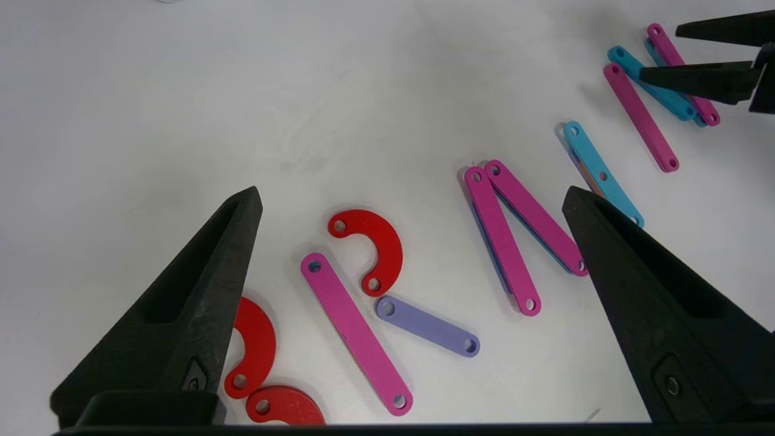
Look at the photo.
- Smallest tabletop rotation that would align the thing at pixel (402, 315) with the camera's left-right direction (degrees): 23
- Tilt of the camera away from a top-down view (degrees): 19
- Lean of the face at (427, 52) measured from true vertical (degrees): 90
